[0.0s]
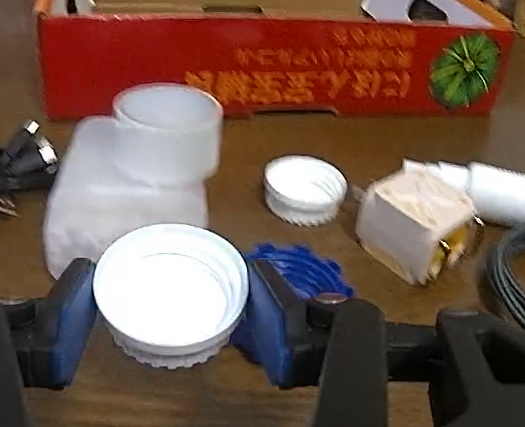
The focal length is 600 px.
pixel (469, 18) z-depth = 44.2 centimetres.
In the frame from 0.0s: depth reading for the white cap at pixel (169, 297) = 14.4 centimetres.
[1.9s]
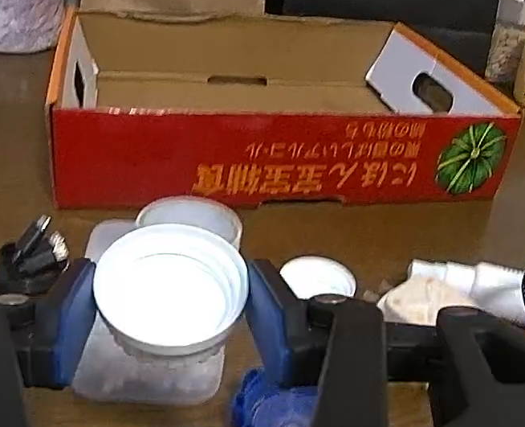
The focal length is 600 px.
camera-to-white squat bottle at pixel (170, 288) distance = 14.7 centimetres.
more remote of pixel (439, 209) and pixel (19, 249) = Pixel (439, 209).
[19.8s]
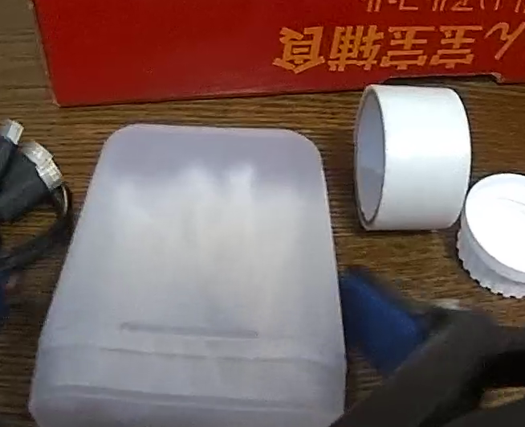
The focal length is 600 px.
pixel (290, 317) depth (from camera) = 12.1 centimetres.
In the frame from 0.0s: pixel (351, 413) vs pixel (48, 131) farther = Pixel (48, 131).
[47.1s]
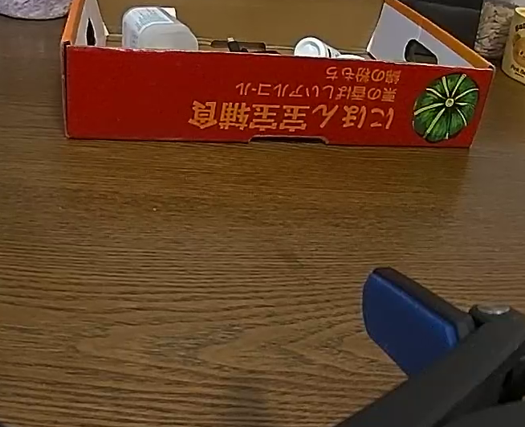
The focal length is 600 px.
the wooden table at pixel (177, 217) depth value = 34.7 centimetres.
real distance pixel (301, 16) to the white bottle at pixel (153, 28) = 23.2 centimetres.
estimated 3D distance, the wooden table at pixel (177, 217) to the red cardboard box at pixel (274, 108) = 12.1 centimetres.
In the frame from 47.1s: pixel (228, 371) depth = 25.4 centimetres.
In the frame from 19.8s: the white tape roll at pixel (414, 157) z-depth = 16.2 centimetres.
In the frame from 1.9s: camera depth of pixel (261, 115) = 35.4 centimetres.
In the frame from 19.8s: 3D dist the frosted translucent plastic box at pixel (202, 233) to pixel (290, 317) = 2.9 centimetres.
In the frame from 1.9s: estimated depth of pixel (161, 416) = 24.5 centimetres.
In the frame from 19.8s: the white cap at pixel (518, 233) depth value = 17.2 centimetres.
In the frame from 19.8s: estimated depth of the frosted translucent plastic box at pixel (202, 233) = 13.6 centimetres.
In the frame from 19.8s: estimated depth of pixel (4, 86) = 23.4 centimetres.
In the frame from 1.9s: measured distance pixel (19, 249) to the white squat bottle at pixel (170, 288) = 18.7 centimetres.
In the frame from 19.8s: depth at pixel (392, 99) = 16.7 centimetres.
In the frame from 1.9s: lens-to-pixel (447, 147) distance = 40.4 centimetres.
